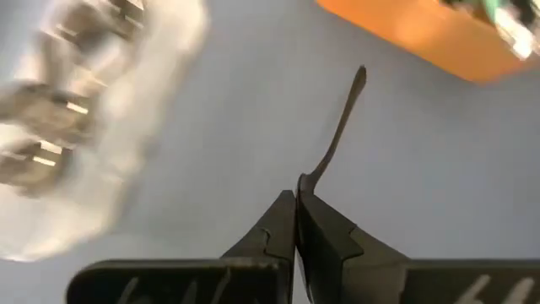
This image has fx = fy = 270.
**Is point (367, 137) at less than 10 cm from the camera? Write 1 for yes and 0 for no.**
0

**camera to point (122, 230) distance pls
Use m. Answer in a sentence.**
The depth of point (122, 230) is 0.240 m.

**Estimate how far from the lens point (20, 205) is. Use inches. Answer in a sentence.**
The camera is separated from point (20, 205) by 9.4 in.

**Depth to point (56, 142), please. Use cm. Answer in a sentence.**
The camera is separated from point (56, 142) by 25.9 cm.

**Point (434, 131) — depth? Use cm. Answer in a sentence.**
The range from the camera to point (434, 131) is 21.5 cm.

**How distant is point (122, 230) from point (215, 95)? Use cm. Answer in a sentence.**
The real-world distance between point (215, 95) and point (122, 230) is approximately 14.6 cm.

